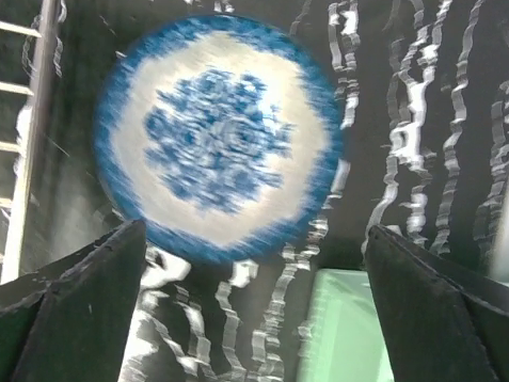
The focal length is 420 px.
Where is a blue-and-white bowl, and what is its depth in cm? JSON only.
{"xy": [218, 120], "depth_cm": 24.2}
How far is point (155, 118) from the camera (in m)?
0.23
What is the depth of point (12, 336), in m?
0.07
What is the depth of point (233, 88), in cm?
23.7
